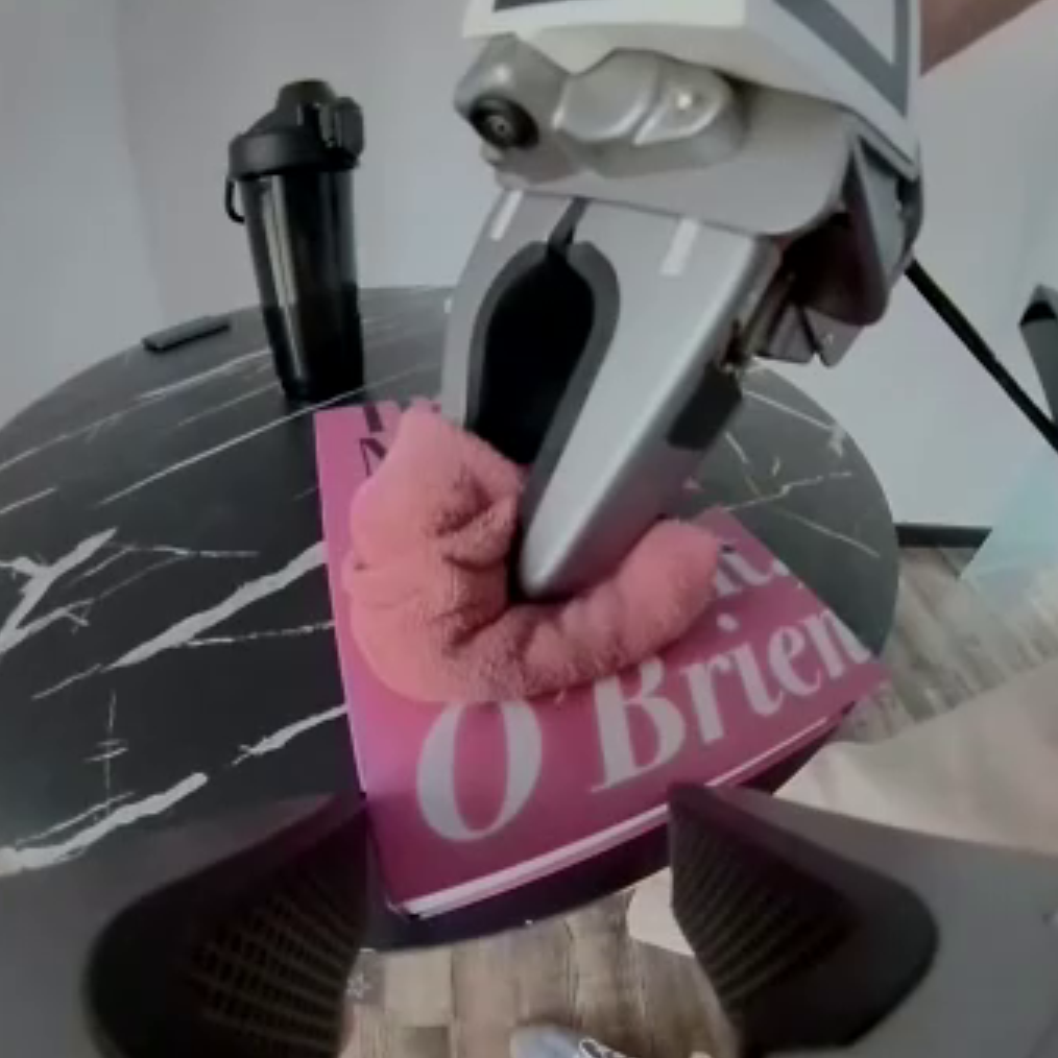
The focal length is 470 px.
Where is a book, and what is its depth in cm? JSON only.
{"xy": [611, 749], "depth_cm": 11.2}
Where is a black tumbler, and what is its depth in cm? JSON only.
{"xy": [302, 236], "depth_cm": 26.1}
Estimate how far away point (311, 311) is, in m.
0.296
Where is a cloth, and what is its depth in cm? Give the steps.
Pixel: (471, 593)
Endpoints: (348, 523), (652, 657)
Span in pixels = √((652 − 348)² + (657 − 523)²) = 332 px
Physical span ≈ 9.5 cm
Distance = focal length × physical span / span in pixels = 470 × 9.5 / 332 = 13.4 cm
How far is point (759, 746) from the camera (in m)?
0.113
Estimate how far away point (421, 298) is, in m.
0.589
